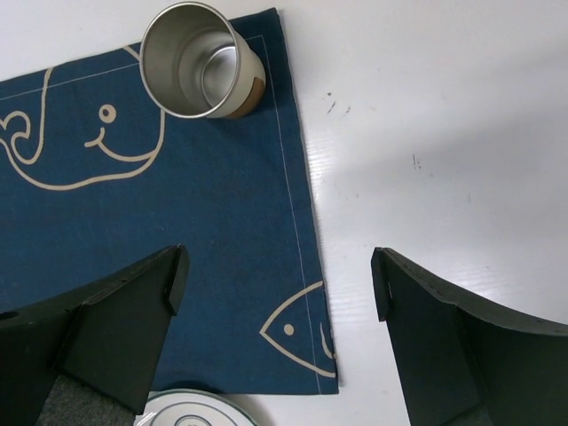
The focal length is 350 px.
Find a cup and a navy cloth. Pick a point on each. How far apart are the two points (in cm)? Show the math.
Cup: at (200, 68), depth ≈ 31.0 cm
Navy cloth: at (111, 179), depth ≈ 36.5 cm
Gap across the image ≈ 14.4 cm
Depth gap = 36.5 − 31.0 = 5.5 cm
Distance = √(gap across the image² + depth gap²) = √(14.4² + 5.5²) = 15.4 cm
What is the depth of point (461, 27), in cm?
27.3
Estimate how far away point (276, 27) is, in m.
0.302
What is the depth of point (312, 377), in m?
0.351
